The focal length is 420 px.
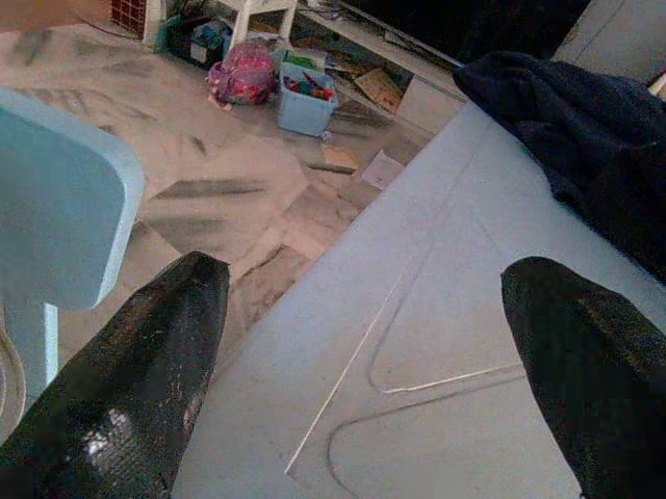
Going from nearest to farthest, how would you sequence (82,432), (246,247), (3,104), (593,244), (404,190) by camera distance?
(82,432)
(404,190)
(593,244)
(3,104)
(246,247)

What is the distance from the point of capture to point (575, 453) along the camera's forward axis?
7.2cm

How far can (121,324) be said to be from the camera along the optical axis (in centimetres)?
6.7

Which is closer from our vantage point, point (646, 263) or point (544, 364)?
point (544, 364)

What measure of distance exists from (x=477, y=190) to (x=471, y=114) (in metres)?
0.138

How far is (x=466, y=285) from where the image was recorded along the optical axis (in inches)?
6.68

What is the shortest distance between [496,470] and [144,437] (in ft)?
0.315

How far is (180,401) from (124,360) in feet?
0.052

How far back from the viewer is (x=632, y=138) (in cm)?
31.5

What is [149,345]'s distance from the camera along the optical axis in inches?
2.51

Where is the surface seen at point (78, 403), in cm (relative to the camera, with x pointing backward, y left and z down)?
(-5.5, 3.4, 2.1)

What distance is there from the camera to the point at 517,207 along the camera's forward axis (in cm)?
24.6

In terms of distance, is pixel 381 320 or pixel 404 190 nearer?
pixel 381 320

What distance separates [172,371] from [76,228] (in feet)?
1.143

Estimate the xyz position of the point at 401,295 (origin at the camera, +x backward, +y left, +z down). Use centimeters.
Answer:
(-15.1, -2.4, 1.8)

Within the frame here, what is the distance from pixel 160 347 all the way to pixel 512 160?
0.293 m

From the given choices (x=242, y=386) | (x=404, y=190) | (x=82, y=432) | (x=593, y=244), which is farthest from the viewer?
(x=593, y=244)

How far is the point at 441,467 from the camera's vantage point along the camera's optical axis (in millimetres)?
109

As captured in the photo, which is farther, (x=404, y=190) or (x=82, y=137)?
(x=82, y=137)

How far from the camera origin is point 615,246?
0.879 ft

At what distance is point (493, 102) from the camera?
377mm

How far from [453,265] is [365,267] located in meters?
0.045

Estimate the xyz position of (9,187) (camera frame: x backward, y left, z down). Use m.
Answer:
(-0.343, 0.266, -0.048)
